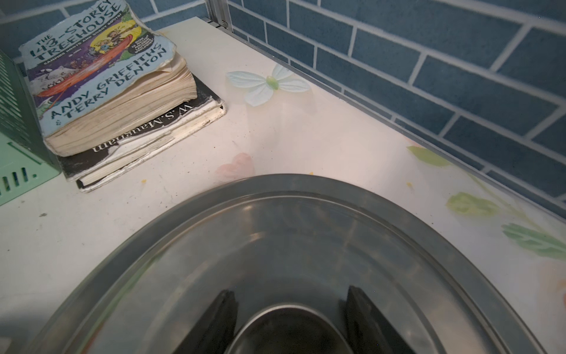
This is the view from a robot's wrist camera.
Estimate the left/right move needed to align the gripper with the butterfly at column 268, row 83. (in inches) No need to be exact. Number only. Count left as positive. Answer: 1
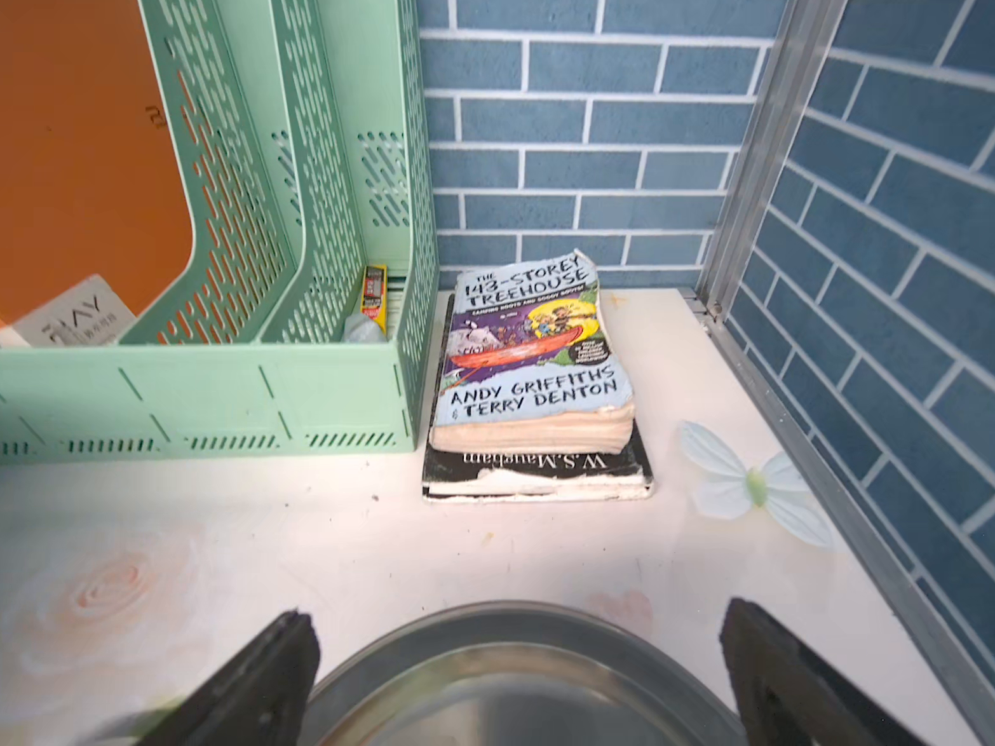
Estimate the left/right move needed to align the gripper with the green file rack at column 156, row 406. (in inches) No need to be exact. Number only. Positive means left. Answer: 9
